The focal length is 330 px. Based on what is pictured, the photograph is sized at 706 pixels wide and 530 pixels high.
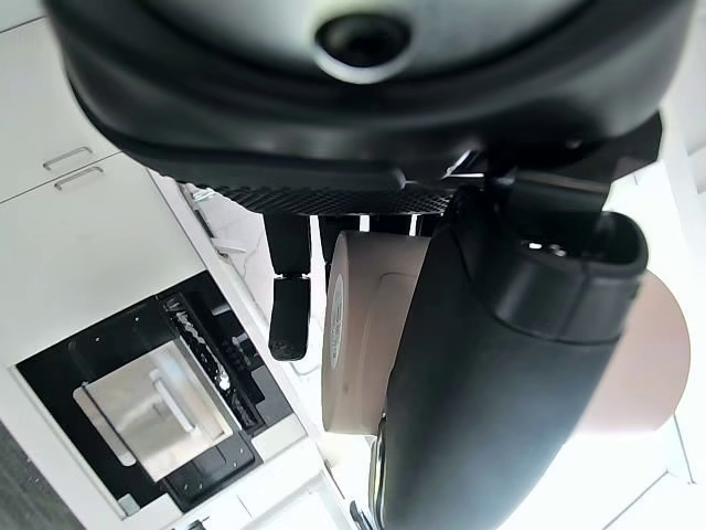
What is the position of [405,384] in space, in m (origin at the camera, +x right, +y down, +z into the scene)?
(0.008, 0.023, 0.073)

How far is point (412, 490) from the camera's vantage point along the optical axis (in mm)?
77

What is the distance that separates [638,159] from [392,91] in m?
0.04

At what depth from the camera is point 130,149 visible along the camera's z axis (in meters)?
0.06

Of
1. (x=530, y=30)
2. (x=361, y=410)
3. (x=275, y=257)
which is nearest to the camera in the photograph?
(x=530, y=30)

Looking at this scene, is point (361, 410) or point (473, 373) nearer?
point (473, 373)

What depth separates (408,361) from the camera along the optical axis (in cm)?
7.3

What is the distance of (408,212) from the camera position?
0.330 feet

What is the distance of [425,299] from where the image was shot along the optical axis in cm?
6.7

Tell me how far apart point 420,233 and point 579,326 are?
8.5cm

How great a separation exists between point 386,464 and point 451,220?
0.06 metres

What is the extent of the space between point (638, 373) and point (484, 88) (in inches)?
4.00

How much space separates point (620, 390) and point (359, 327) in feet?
0.27

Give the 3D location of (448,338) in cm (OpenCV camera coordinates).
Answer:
(1.5, 1.1, 6.1)

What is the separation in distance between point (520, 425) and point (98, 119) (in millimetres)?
90

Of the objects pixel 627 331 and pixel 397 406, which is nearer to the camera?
pixel 397 406

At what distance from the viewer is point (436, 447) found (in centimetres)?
6.9

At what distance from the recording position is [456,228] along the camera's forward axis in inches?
2.36

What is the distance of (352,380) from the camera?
0.301 ft

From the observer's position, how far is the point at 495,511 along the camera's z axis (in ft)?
0.25

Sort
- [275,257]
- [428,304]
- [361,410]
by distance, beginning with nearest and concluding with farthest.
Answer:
[428,304] → [361,410] → [275,257]

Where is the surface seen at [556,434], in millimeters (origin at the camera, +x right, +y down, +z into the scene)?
(36, 29, 63)

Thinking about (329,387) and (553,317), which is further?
(329,387)
